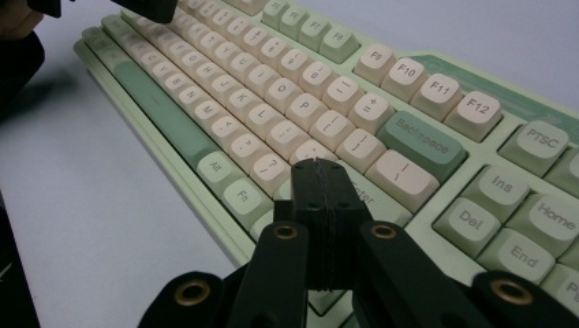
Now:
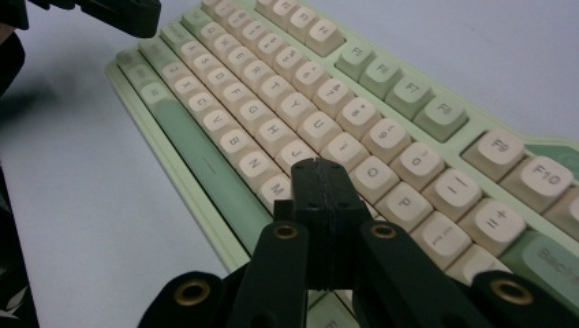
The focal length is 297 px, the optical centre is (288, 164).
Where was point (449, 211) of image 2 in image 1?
[337, 106]
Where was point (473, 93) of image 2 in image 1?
[382, 38]
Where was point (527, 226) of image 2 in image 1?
[395, 110]
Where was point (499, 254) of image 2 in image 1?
[373, 132]
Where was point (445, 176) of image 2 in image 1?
[334, 82]
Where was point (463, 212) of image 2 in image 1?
[347, 106]
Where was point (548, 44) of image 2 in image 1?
out of view
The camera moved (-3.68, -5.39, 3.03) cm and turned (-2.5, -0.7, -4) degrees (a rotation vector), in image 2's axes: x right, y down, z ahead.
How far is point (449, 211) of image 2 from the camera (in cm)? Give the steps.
In image 1: (337, 106)
Lens distortion: small
Without the rotation = (337, 106) rotated by (2.5, 0.7, 4) degrees = (346, 96)
Disparity in y = 96 − 211 = -115 px
Pixels from centre = 96 − 164 = -68 px
Depth = (focal length × move down − pixels from centre × move ahead) / disparity = (297 × (-5.39) − (-68) × 3.03) / (-115) = (-1600.83 − (-206.04)) / (-115) = -1394.79 / (-115) = 12.1 cm
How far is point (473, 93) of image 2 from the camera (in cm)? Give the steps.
In image 1: (382, 38)
Lens distortion: small
Without the rotation = (382, 38) rotated by (2.5, 0.7, 4) degrees = (397, 29)
Disparity in x = 397 − 473 = -76 px
Pixels from centre = 397 − 288 = 109 px
Depth = (focal length × move right − pixels from centre × move ahead) / disparity = (297 × (-3.68) − 109 × 3.03) / (-76) = (-1092.96 − 330.27) / (-76) = -1423.23 / (-76) = 18.7 cm
